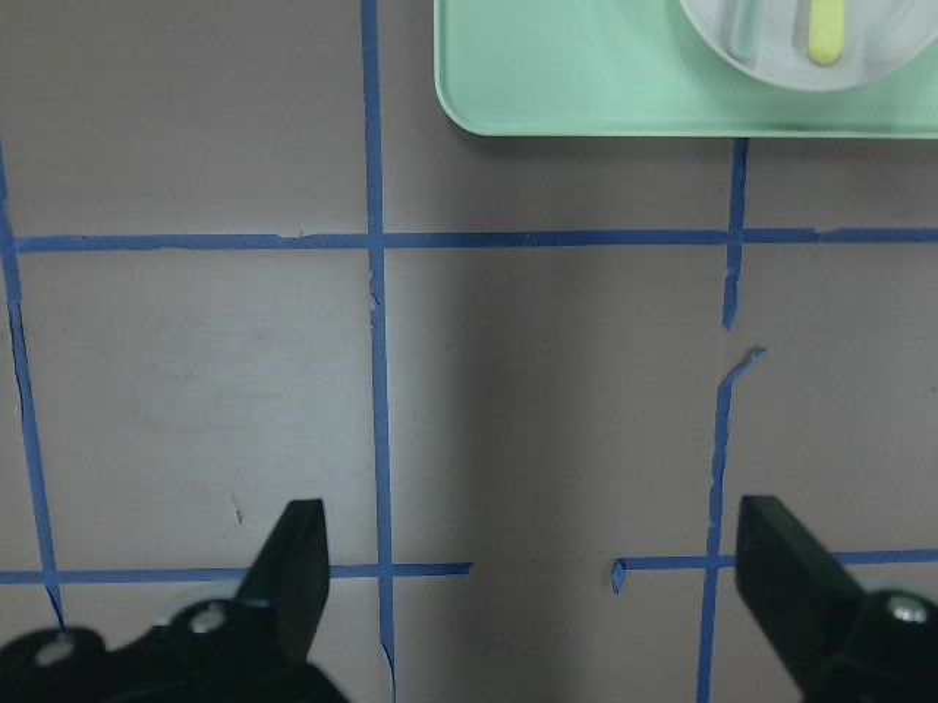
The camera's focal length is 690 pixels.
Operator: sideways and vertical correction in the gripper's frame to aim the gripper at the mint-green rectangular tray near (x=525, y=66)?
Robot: 0.4 inches to the right, 6.1 inches up
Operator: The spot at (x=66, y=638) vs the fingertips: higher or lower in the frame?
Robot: lower
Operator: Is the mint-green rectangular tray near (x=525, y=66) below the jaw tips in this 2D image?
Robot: no
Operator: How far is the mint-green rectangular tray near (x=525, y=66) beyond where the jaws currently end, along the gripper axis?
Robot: 12.1 inches
